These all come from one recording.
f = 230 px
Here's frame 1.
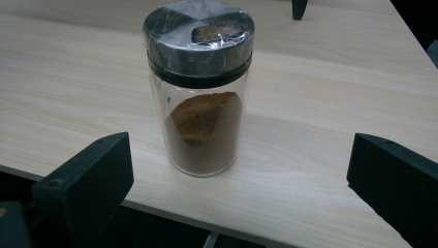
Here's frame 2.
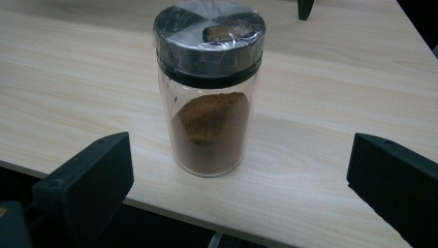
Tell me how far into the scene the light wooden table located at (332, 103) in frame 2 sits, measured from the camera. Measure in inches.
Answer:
10.3in.
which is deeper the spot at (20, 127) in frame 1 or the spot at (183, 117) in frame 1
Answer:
The spot at (20, 127) in frame 1.
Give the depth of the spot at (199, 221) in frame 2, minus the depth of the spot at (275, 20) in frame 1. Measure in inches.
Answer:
-9.1in.
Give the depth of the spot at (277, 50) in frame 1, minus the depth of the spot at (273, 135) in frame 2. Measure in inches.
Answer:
4.3in.
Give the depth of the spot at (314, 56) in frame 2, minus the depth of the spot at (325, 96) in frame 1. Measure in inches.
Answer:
2.3in.
